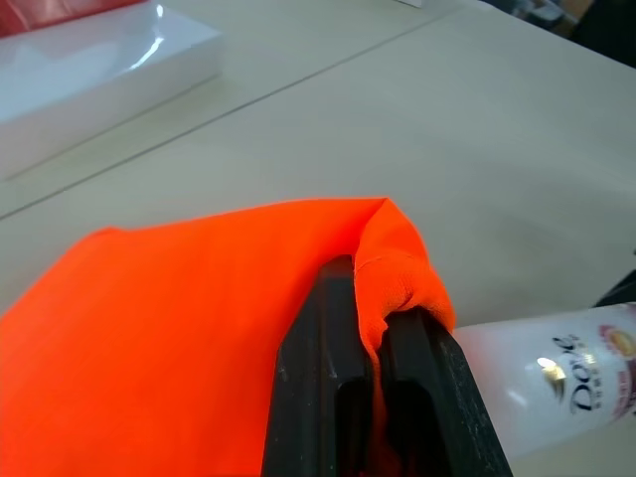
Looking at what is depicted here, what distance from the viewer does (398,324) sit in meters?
0.065

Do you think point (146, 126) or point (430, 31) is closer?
point (146, 126)

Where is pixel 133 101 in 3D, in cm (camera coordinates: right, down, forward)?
(-13.2, -10.1, 28.2)

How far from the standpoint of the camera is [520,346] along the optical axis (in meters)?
0.108

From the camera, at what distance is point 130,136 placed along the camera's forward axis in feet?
0.879

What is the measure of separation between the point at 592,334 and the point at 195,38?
32.4 cm

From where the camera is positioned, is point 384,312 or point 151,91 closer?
point 384,312

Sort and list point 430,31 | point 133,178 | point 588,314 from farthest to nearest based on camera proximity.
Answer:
point 430,31 > point 133,178 > point 588,314

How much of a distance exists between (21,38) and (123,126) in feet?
0.295

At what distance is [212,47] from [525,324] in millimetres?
310

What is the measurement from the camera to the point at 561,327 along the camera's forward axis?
116 millimetres

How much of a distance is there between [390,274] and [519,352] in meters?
0.062

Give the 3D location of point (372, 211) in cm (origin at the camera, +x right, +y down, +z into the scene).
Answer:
(1.4, -0.8, 10.1)

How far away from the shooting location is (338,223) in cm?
10.0

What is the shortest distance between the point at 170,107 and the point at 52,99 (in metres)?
0.081

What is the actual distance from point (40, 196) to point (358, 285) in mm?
225

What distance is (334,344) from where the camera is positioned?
0.063 metres

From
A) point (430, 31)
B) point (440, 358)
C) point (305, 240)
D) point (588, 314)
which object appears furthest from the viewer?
point (430, 31)

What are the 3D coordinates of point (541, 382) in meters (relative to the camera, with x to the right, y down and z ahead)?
(0.059, 0.037, 0.103)

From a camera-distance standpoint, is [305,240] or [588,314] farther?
[588,314]

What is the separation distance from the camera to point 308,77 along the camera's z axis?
359mm

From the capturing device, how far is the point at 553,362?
107mm

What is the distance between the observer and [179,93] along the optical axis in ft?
1.021
